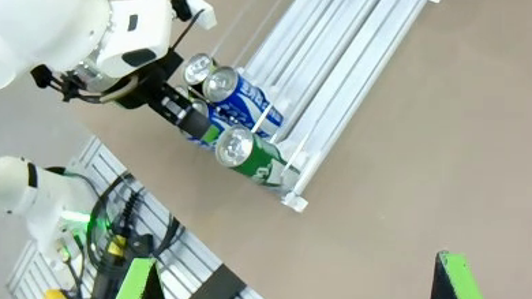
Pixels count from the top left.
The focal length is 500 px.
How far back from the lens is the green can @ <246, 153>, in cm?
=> The estimated depth of the green can @ <246, 153> from the camera is 56.9 centimeters.
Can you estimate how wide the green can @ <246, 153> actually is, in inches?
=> From the image, the width of the green can @ <246, 153> is estimated at 1.9 inches.
